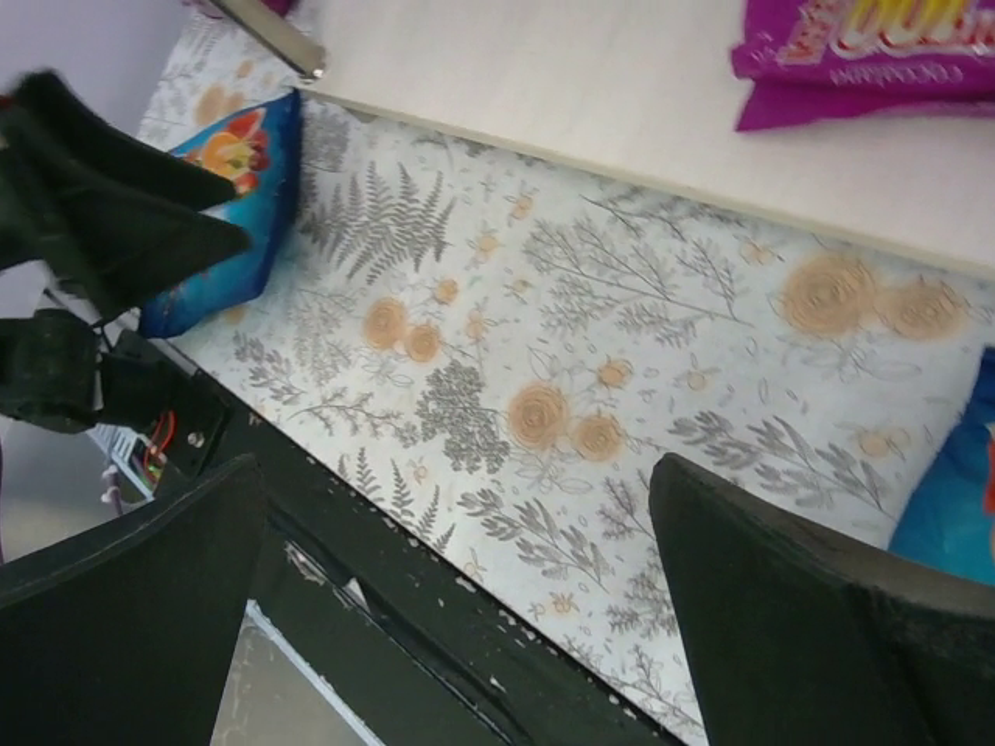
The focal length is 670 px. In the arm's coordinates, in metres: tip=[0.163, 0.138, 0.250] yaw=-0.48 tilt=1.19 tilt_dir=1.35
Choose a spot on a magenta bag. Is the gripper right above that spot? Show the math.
Magenta bag: pixel (844, 58)
Where the gripper would land: (721, 508)
Gap right in the image ≈ 0.085 m
Gap up in the image ≈ 0.157 m
Image right, in the arm's axes = (cos(yaw), sin(yaw)) = (cos(-0.48), sin(-0.48)) = (0.887, -0.462)
Image up, in the arm's axes = (-sin(yaw), cos(yaw)) = (0.462, 0.887)
Move = gap right * image right + gap up * image up = 0.085 * (0.887, -0.462) + 0.157 * (0.462, 0.887) = (0.148, 0.100) m
Goal = tip + move = (0.163, 0.138) + (0.148, 0.100) = (0.311, 0.238) m
Length of the move = sqrt(0.148^2 + 0.100^2) = 0.179 m
Lined up (within 0.02 m)? 0.179 >= 0.02, so no
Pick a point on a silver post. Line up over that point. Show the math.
Silver post: pixel (310, 61)
Where the gripper would land: (721, 508)
Gap right in the image ≈ -0.237 m
Gap up in the image ≈ 0.323 m
Image right, in the arm's axes = (cos(yaw), sin(yaw)) = (cos(-0.48), sin(-0.48)) = (0.887, -0.462)
Image up, in the arm's axes = (-sin(yaw), cos(yaw)) = (0.462, 0.887)
Move = gap right * image right + gap up * image up = -0.237 * (0.887, -0.462) + 0.323 * (0.462, 0.887) = (-0.061, 0.396) m
Goal = tip + move = (0.163, 0.138) + (-0.061, 0.396) = (0.102, 0.534) m
Length of the move = sqrt((-0.061)^2 + 0.396^2) = 0.401 m
Lined up already (within 0.02 m)? 0.401 >= 0.02, so no
